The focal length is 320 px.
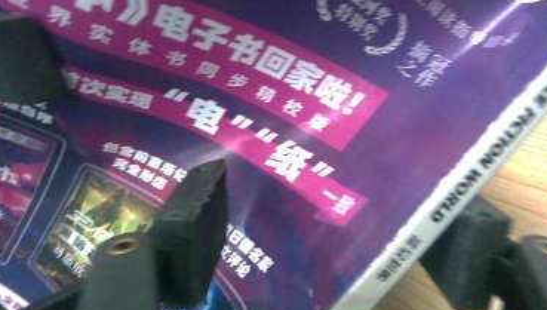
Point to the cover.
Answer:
(270, 98)

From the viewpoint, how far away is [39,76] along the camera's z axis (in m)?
0.096

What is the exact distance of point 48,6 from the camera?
0.093 m

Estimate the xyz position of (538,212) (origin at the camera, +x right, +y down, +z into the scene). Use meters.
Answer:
(0.096, 0.021, 0.111)

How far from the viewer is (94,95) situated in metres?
0.112

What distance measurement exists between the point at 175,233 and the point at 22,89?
6.8 centimetres

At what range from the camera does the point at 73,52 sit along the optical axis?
0.101 metres

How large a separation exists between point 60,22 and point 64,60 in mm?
11

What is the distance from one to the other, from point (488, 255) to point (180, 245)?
0.065 metres

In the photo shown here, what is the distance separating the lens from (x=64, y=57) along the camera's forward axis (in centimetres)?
10.2

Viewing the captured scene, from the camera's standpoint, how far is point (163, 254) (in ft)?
0.220

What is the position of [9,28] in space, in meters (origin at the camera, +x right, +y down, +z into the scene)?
(-0.070, -0.033, 0.089)

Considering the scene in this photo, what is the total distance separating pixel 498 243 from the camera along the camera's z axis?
0.215ft

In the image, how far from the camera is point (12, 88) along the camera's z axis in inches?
3.69

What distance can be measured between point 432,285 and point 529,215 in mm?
45
